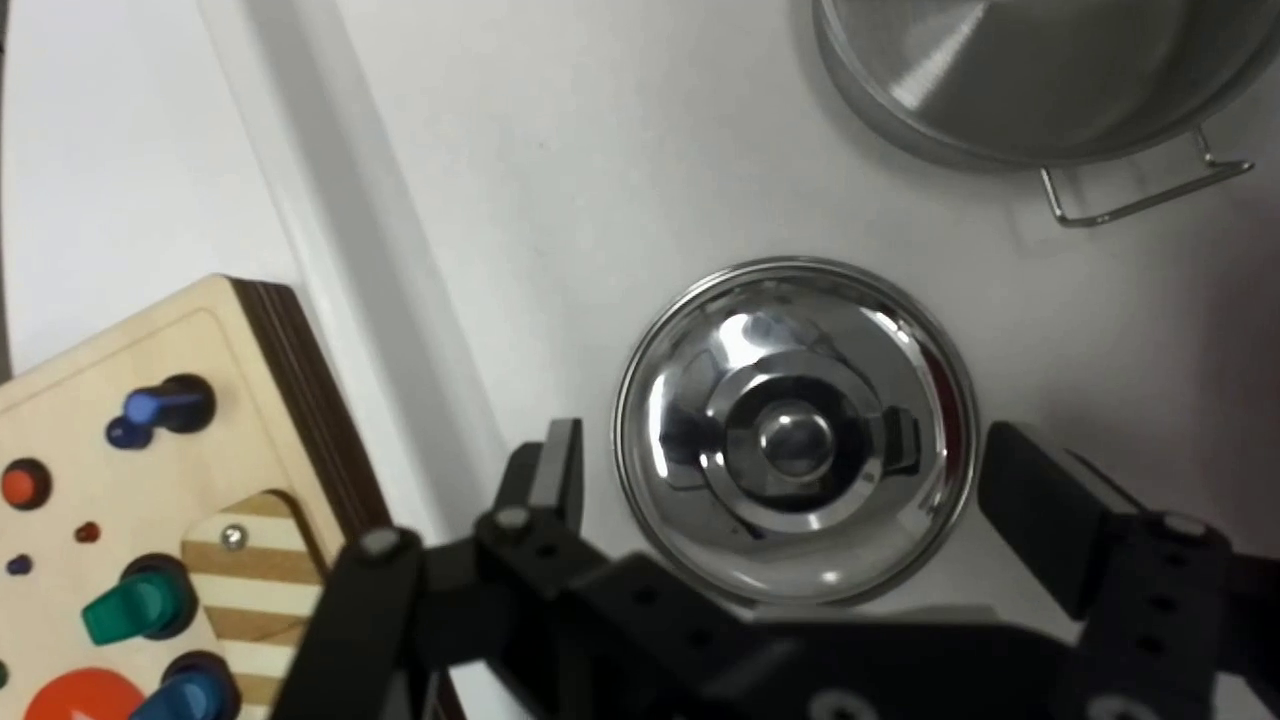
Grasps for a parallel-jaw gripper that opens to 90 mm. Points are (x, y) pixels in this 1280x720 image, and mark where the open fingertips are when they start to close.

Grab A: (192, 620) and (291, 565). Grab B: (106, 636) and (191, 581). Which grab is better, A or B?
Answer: B

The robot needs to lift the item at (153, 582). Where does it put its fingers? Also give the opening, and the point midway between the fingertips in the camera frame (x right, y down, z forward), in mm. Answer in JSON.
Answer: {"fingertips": [[63, 576], [226, 627]], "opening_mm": 47, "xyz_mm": [-129, 62, 190]}

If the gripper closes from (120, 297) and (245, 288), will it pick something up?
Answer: No

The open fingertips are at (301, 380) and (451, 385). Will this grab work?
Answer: No

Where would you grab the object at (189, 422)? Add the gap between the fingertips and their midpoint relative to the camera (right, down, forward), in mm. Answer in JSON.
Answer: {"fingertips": [[119, 403], [244, 407]], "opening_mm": 35, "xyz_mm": [-117, 11, 187]}

